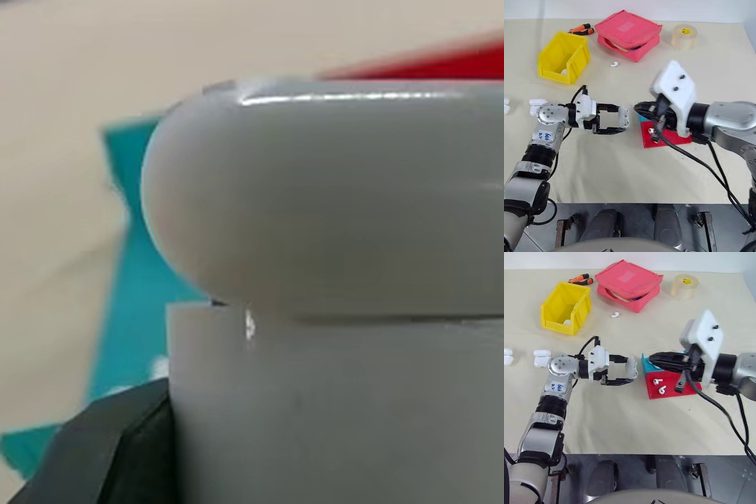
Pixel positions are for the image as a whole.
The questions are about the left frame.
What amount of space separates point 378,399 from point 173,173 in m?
0.03

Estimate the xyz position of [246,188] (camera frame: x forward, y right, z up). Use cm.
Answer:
(7.6, -0.1, 0.6)

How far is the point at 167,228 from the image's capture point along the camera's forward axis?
8.1cm

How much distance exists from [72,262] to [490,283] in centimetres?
25.7

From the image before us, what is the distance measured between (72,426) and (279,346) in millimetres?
22

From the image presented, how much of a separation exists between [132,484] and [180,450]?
14 millimetres

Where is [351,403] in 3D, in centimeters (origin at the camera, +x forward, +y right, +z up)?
(8.0, 1.0, -1.5)

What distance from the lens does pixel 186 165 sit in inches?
3.14

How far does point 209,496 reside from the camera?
85mm

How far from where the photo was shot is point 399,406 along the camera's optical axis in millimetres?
80

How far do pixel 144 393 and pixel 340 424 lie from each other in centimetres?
2.4

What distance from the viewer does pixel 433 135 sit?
7.5 cm

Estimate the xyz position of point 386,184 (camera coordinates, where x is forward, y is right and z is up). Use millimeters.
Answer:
(74, 12, 6)

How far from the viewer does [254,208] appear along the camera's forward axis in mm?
76

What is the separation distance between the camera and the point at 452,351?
0.08 m

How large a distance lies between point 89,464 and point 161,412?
0.01m

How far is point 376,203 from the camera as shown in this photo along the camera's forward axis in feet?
0.24

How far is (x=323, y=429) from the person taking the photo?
3.17 inches
